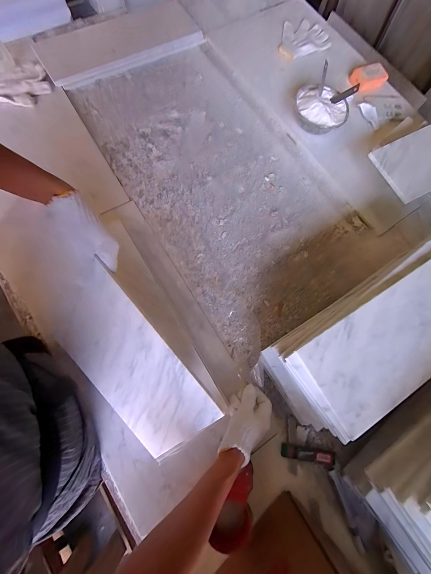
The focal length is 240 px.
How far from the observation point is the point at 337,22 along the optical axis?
1.584 m

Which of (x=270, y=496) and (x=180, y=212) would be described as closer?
(x=270, y=496)

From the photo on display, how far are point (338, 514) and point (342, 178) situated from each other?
765mm

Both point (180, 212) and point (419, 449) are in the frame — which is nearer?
point (419, 449)

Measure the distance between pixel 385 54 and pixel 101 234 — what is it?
2.117 metres

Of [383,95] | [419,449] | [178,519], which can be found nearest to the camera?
[178,519]

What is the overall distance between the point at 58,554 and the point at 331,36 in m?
2.087

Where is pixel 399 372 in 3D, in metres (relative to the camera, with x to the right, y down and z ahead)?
(0.303, 0.141, 0.387)

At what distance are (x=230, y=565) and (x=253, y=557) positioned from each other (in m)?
0.054

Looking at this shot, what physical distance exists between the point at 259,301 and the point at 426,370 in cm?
31.1

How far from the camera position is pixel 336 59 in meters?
0.757

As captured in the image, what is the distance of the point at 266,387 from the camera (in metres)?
0.511

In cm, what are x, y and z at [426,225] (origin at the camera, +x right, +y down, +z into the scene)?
(57.2, -16.7, 63.9)

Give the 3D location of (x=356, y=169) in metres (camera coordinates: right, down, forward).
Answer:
(0.387, -0.321, 0.647)

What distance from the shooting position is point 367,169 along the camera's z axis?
649 mm

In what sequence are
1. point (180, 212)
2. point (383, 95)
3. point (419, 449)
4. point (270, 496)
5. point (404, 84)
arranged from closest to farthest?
point (419, 449), point (270, 496), point (180, 212), point (383, 95), point (404, 84)

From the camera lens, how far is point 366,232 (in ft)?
2.036

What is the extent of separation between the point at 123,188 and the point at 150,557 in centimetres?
65.1

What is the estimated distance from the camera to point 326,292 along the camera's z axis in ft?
1.877

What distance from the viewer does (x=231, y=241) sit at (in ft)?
1.910

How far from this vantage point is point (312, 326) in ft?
1.427

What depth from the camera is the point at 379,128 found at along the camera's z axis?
2.237 ft
